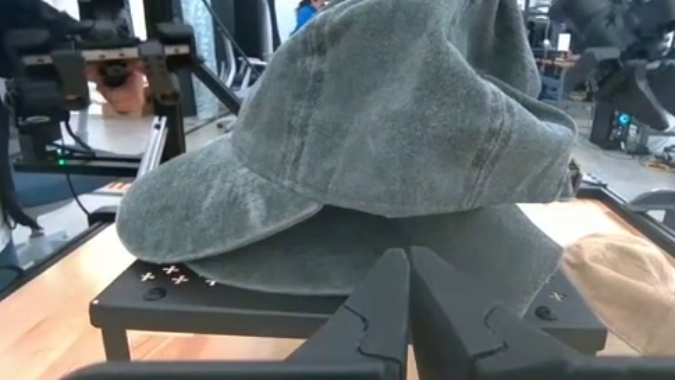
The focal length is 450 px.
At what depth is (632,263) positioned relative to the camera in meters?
0.382

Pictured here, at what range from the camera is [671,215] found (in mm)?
620

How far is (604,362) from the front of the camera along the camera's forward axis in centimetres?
3.5

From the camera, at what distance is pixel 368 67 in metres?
0.169

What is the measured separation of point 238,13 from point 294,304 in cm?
559.8

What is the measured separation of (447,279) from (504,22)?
0.137 metres

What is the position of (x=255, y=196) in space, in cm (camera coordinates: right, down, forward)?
(-3.5, 0.3, 19.5)

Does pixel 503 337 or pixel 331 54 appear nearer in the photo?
pixel 503 337

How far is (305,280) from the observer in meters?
0.200

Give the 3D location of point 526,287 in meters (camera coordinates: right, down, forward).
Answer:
(0.075, 0.039, 0.174)

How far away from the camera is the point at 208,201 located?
21.0 centimetres

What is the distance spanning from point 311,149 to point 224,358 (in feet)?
0.819

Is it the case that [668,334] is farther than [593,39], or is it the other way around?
[593,39]

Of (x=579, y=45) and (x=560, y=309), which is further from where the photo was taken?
(x=579, y=45)

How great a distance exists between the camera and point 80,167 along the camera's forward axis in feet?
2.686

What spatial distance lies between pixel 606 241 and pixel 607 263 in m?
0.034

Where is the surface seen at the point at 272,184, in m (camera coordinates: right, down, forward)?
(-0.027, -0.002, 0.192)

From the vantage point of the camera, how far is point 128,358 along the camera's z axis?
0.693 ft

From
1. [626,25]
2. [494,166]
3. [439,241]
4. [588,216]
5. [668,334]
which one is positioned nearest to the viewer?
[494,166]

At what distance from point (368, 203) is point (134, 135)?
0.805 metres

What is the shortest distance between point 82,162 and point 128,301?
0.736 m

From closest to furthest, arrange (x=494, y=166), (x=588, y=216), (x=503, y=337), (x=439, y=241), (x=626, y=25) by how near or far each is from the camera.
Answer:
(x=503, y=337)
(x=494, y=166)
(x=439, y=241)
(x=626, y=25)
(x=588, y=216)

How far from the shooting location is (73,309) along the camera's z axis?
16.80 inches
